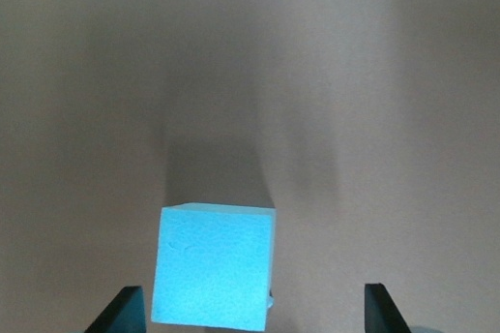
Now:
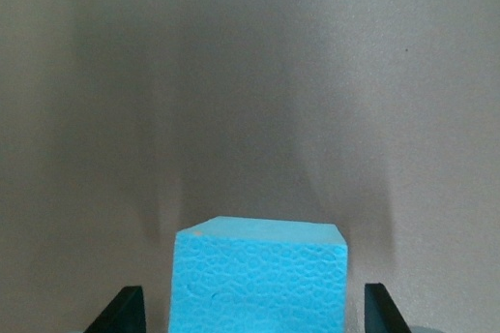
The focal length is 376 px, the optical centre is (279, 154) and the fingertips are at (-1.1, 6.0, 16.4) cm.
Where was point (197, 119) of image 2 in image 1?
[178, 122]
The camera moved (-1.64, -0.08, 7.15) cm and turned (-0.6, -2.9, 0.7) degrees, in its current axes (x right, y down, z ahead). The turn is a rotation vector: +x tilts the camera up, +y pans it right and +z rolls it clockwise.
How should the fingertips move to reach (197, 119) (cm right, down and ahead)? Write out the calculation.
Same point in image 1: (178, 122)
Lens distortion: small
Without the rotation = (178, 122) rotated by (0.6, 2.9, -0.7) degrees = (198, 120)
Parallax in x = 198 - 197 = 1 px, too small to triangulate
Depth ~ 19.5 cm
Right of the camera = (x - centre x) * depth / focal length = (197 - 279) * 19.5 / 376 = -4.3 cm
Down from the camera = (y - centre y) * depth / focal length = (119 - 154) * 19.5 / 376 = -1.8 cm
Offset = (right, down, depth) - fingertips = (-4.3, -1.8, 19.5) - (-1.1, 6.0, 16.4) = (-3.2, -7.8, 3.1) cm
Is that point where the fingertips would close? no
